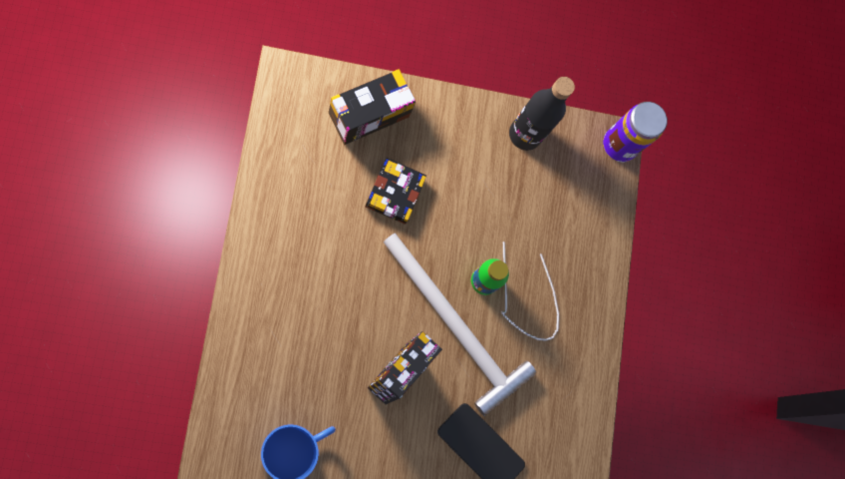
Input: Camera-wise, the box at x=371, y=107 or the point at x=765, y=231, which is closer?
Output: The box at x=371, y=107
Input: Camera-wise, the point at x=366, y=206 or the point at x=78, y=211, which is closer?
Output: The point at x=366, y=206
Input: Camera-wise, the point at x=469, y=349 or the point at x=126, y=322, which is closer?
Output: The point at x=469, y=349
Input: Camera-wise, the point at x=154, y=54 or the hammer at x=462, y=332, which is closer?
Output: The hammer at x=462, y=332
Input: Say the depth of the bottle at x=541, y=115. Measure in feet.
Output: 5.2 feet
